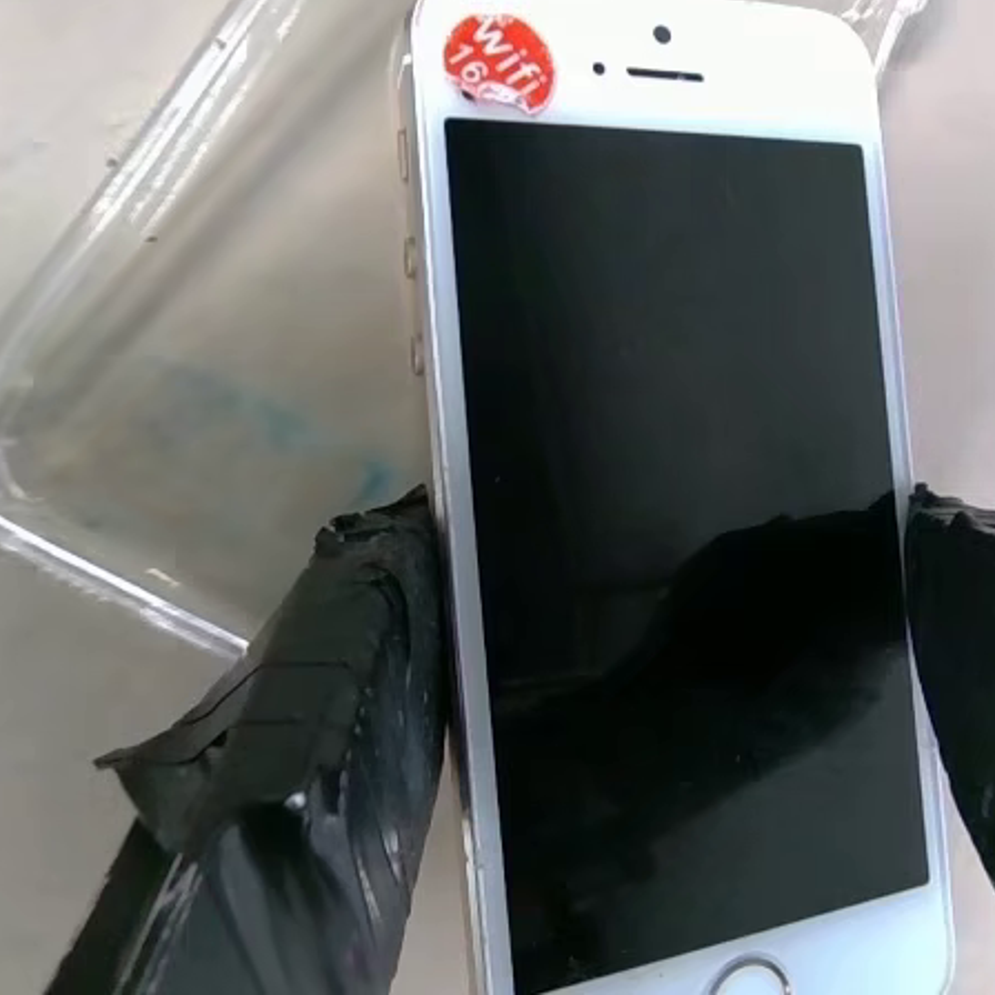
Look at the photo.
Q1. Estimate the true distance between the white smartphone at (658, 338) and the red sticker at (496, 52).
1) 1.7 centimeters 2) 0.8 centimeters 3) 0.4 centimeters 4) 3.4 centimeters
A1. 4

Q2. How much is the width of the red sticker at (496, 52) in cm?
A2. 1.1 centimeters

Q3. Estimate depth: the white smartphone at (658, 338).
1) 4.9 centimeters 2) 9.4 centimeters 3) 1.3 centimeters 4) 2.6 centimeters
A3. 2

